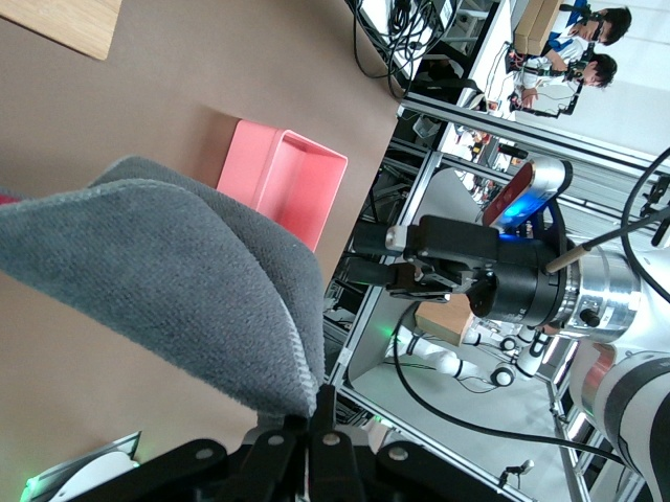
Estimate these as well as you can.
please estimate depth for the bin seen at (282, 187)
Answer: I'd say 86.2 cm.
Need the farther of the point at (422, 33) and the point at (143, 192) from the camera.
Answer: Looks like the point at (422, 33).
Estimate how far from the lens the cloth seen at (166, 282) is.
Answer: About 13.4 cm from the camera.
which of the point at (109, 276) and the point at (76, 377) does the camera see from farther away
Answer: That would be the point at (76, 377).
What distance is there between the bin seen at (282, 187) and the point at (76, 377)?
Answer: Around 49.8 cm, point to point.
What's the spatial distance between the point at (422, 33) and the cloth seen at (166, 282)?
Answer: About 122.0 cm apart.
